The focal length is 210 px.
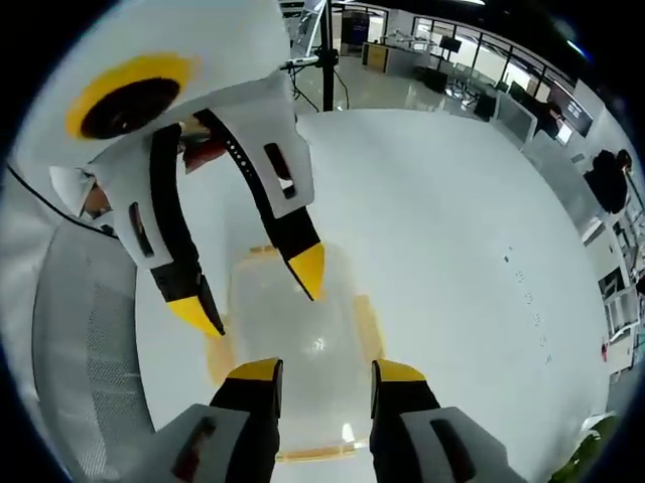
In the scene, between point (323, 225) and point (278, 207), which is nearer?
point (278, 207)

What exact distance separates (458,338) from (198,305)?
264 mm

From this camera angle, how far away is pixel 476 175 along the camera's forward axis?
0.347m

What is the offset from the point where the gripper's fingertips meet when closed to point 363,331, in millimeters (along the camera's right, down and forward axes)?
(31, 22, 88)

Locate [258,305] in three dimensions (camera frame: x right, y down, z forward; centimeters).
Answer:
(-7.4, 5.3, 23.0)

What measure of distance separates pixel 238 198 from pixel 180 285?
0.246 metres

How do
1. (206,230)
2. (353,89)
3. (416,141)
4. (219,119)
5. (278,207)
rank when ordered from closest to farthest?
1. (219,119)
2. (278,207)
3. (206,230)
4. (416,141)
5. (353,89)

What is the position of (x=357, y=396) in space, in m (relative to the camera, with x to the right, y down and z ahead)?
(0.034, 0.142, 0.184)

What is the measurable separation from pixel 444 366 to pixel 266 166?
256mm

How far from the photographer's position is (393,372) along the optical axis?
9.1 centimetres

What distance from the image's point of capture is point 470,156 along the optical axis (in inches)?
15.04

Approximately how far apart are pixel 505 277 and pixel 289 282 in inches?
12.68

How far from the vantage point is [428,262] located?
0.831ft

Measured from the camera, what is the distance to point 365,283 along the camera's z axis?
24.1 centimetres

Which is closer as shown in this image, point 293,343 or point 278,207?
point 278,207

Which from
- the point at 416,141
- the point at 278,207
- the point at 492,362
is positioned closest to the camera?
the point at 278,207

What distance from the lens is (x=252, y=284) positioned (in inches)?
9.49

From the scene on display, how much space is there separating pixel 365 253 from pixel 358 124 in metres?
0.344

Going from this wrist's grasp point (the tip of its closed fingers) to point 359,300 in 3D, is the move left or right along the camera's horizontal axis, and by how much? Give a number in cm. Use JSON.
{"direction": "right", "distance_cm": 2.8}

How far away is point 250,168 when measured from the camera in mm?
81

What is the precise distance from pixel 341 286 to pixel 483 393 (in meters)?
0.239

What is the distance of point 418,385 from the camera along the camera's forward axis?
76 mm

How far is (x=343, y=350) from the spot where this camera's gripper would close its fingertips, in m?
0.090

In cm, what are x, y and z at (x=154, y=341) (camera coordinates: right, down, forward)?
(-22.7, 11.1, 20.1)

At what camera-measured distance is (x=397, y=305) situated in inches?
8.99

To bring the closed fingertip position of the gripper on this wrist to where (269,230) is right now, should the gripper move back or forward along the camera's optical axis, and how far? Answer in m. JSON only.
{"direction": "back", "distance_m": 0.026}

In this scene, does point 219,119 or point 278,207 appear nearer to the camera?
point 219,119
